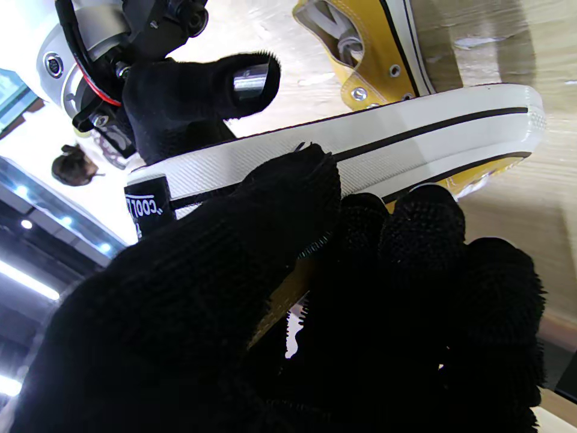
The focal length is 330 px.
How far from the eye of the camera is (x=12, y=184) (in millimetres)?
3720

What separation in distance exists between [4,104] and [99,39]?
11.454 feet

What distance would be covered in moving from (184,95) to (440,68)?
216 mm

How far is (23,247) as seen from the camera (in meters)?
3.73

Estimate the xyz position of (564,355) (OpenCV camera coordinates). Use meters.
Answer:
(0.338, 0.170, 0.374)

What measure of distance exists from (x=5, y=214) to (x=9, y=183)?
1.102ft

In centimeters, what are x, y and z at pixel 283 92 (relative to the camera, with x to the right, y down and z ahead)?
(-0.5, -17.6, 47.7)

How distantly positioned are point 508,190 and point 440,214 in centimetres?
27.4

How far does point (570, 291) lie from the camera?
34.5 cm

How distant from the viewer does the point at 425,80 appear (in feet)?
0.88

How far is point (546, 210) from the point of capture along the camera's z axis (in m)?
0.29

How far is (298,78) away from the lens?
0.42 meters

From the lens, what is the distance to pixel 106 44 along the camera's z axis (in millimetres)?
187

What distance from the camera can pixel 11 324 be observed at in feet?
11.27

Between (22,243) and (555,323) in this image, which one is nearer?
(555,323)

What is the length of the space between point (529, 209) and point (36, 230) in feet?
15.67

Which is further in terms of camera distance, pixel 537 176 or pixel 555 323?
pixel 555 323

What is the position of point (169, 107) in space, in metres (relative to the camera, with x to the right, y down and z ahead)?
(-0.050, -0.046, 0.143)

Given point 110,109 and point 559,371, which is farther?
point 559,371

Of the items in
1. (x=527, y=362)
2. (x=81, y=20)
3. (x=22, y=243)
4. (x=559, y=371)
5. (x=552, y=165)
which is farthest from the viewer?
(x=22, y=243)

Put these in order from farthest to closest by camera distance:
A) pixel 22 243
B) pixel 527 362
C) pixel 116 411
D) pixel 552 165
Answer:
1. pixel 22 243
2. pixel 552 165
3. pixel 527 362
4. pixel 116 411

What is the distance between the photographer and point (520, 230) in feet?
1.10

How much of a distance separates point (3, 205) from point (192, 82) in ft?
15.41
